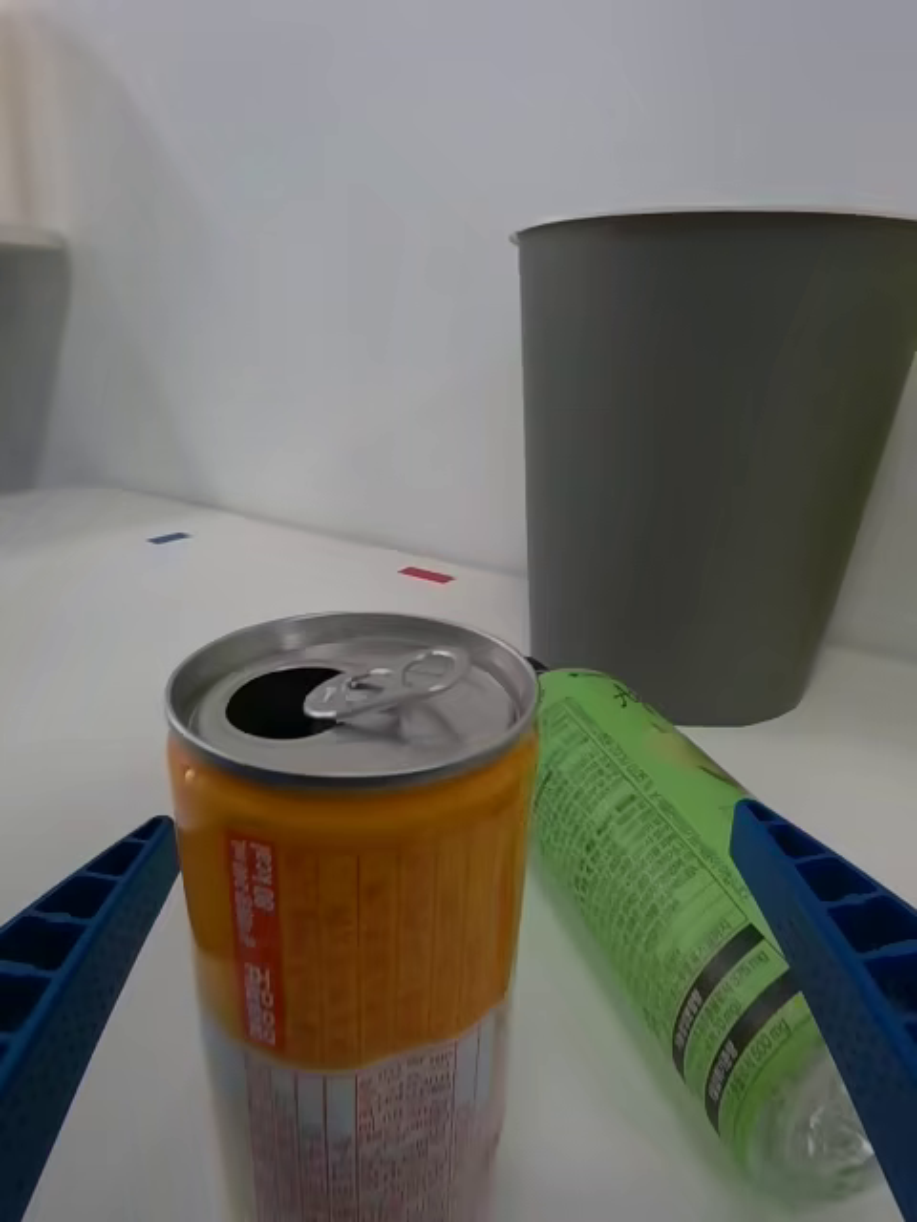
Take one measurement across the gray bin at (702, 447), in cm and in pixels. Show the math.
Physical span ≈ 22.9 cm
Edges: (717, 212), (717, 722)
Span in the image = 722 - 212 = 510 px
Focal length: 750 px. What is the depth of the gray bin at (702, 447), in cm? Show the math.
Depth = focal length × physical span / span in the image = 750 × 22.9 / 510 = 33.7 cm
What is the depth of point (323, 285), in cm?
62.0
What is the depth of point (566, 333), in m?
0.334
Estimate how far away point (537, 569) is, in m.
0.408
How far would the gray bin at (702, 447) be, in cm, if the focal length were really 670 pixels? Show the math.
Depth = focal length × physical span / span in the image = 670 × 22.9 / 510 = 30.1 cm
